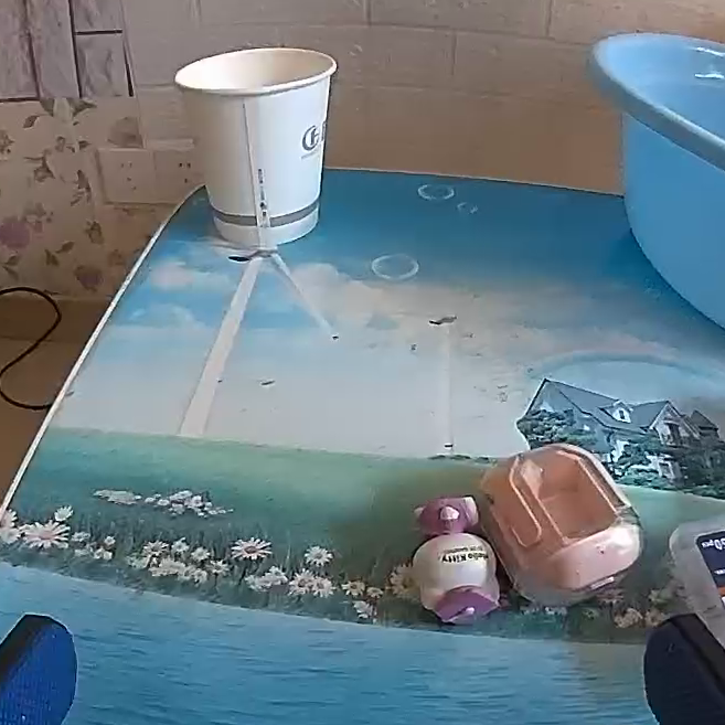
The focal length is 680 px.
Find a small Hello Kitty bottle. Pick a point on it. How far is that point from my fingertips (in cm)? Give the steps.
Where the fingertips would meet: at (358, 601), depth ≈ 13.1 cm
Small Hello Kitty bottle: at (456, 564), depth ≈ 17.8 cm
Ahead = object depth − fingertip depth = 17.8 − 13.1 = 4.7 cm
Right of the fingertips ≈ 2.6 cm
Down from the fingertips ≈ 0.3 cm
Total distance = √(ahead² + right² + down²) = √(4.7² + 2.6² + 0.3²) = 5.4 cm
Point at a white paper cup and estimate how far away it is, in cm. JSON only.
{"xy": [253, 106], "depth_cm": 26.0}
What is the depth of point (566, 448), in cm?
19.5
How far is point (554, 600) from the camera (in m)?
0.18
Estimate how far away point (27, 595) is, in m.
0.19
